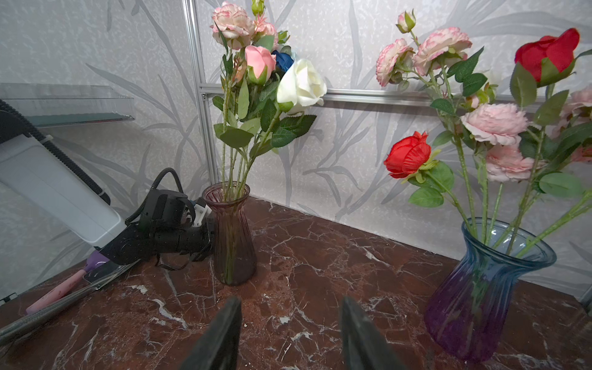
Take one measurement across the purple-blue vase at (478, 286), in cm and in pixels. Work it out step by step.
Physical size ≈ 20.8 cm
Edge pixels: (439, 345), (508, 242)
Apparent size = √((508 - 439)² + (345 - 242)²) = 124 px
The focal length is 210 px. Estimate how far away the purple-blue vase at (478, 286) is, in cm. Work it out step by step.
Distance from the camera = focal length · physical size / apparent size = 210 · 20.8 / 124 = 35.2 cm
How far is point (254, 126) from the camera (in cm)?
40.3
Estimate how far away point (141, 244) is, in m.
0.39
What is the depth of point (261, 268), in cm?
53.9
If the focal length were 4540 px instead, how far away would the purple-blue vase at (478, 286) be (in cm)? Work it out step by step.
Distance from the camera = focal length · physical size / apparent size = 4540 · 20.8 / 124 = 761.5 cm
